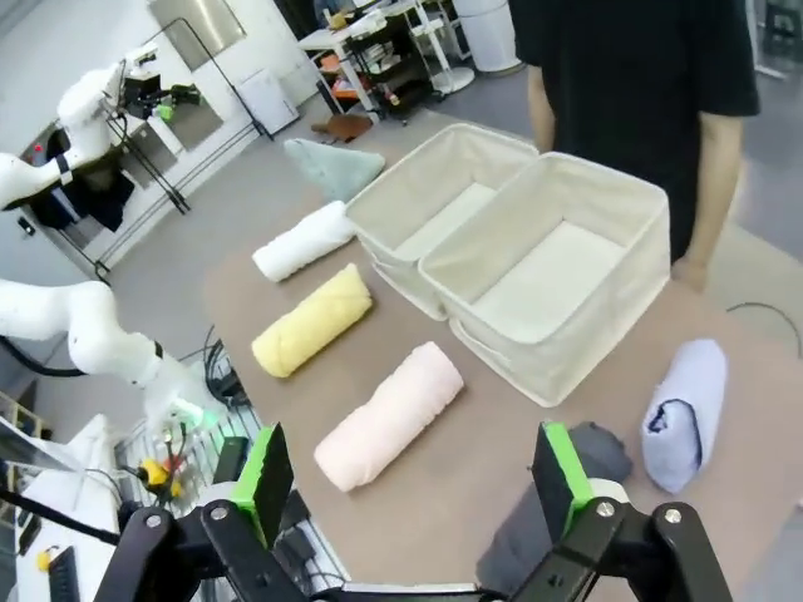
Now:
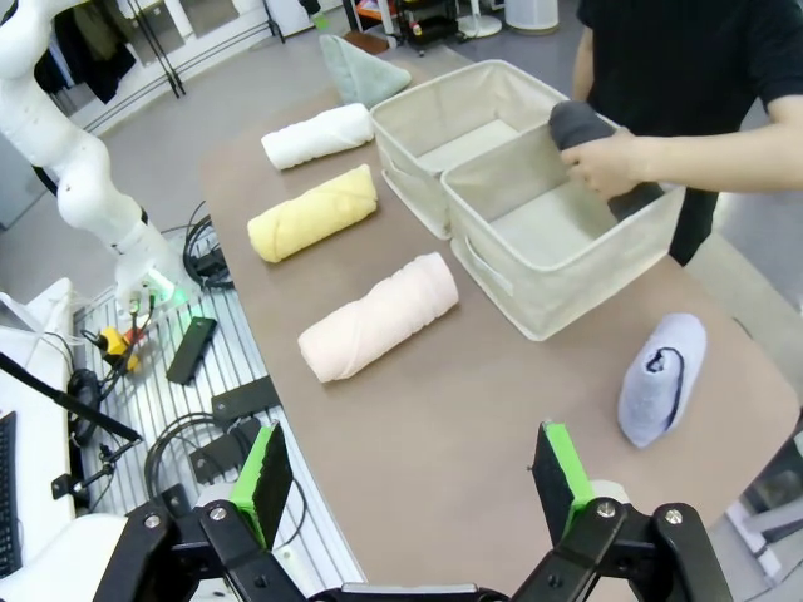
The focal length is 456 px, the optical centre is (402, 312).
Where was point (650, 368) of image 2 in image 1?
[654, 427]
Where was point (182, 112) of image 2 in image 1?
[190, 227]
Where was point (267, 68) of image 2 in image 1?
[262, 169]
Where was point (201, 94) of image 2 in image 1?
[205, 206]
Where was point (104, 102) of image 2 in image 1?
[113, 230]
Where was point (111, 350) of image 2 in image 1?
[152, 481]
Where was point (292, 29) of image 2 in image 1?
[278, 125]
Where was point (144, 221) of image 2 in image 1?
[159, 354]
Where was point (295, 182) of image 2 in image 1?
[294, 291]
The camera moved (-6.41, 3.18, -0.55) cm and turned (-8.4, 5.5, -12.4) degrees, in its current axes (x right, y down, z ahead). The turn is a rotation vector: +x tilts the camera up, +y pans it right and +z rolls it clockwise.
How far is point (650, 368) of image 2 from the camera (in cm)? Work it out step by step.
Match in image 1: (654, 427)
Lens distortion: too large to triangulate
Depth ≈ 34.5 cm
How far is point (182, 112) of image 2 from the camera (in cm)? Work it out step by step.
Match in image 1: (190, 227)
Lens distortion: too large to triangulate
Depth ≈ 316.5 cm
